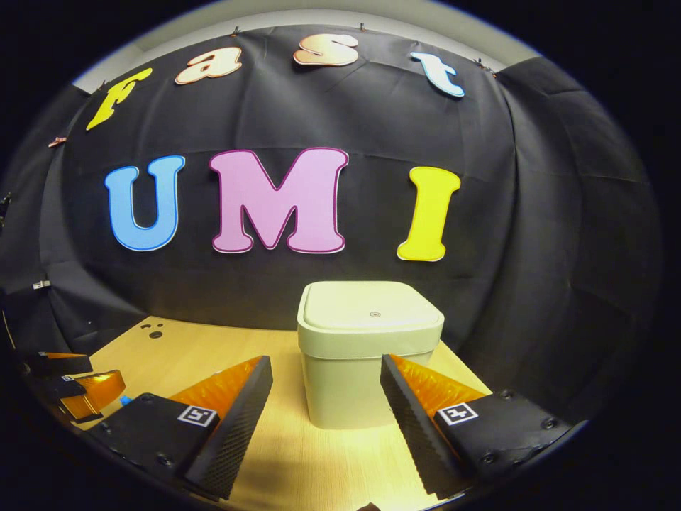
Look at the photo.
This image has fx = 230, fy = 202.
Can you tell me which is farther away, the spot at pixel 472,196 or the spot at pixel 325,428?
spot at pixel 472,196

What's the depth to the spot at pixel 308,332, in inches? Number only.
10.1

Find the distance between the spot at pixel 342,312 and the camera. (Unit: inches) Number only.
11.6

